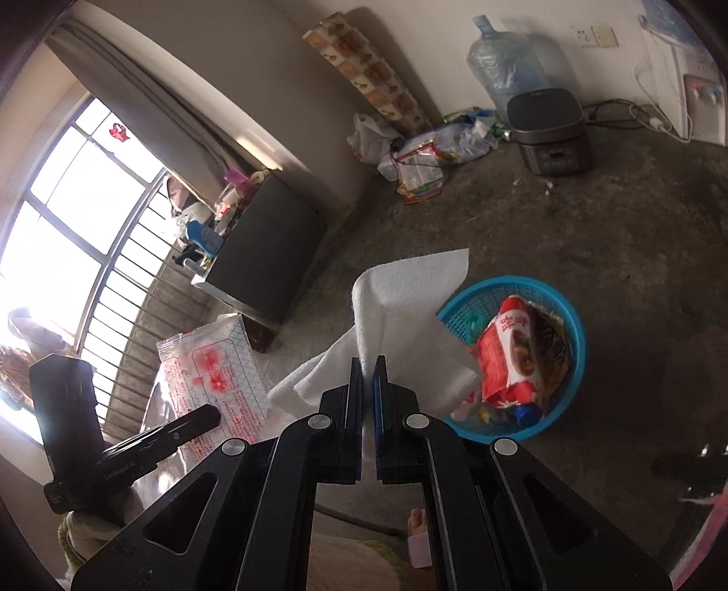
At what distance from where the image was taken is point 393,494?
1.730 ft

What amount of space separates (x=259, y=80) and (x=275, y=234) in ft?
2.379

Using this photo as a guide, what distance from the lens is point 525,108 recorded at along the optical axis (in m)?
0.578

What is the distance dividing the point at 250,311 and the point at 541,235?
1105 millimetres

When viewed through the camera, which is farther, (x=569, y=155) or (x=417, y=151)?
(x=417, y=151)

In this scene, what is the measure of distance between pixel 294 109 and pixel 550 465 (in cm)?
146.6

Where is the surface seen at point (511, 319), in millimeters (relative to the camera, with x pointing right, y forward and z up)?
(184, 338, -27)

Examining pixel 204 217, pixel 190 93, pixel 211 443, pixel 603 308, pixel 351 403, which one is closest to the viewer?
pixel 351 403

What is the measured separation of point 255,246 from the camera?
107.8cm

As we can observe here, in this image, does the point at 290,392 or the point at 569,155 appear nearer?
the point at 290,392

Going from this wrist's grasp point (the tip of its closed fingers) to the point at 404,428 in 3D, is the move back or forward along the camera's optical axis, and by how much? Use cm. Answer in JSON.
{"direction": "back", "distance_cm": 5.3}

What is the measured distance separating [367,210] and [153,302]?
1947 millimetres

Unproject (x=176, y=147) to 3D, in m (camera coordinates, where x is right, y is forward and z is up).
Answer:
(-0.960, 0.969, 0.744)

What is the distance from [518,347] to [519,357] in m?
0.015

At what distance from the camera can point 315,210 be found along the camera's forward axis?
142.8 cm

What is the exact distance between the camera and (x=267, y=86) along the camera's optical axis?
88.4cm

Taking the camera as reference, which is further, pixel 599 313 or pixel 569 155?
pixel 569 155

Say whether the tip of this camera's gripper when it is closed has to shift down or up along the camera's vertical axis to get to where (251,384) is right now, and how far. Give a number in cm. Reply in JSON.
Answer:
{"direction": "down", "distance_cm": 2.8}

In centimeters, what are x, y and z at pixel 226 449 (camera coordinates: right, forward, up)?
(-4.1, 6.3, -4.3)

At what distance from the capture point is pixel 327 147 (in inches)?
44.93

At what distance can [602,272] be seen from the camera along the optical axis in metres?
0.465

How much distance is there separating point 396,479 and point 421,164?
42.75 inches

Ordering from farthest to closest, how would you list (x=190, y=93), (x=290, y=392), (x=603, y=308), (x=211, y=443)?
(x=190, y=93)
(x=603, y=308)
(x=211, y=443)
(x=290, y=392)

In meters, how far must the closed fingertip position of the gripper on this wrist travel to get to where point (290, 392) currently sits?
0.049

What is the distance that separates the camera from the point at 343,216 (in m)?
1.312

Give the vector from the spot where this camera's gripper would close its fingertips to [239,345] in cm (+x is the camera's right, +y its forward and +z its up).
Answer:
(-10.4, 6.8, 0.0)

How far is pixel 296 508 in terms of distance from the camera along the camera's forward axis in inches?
1.84
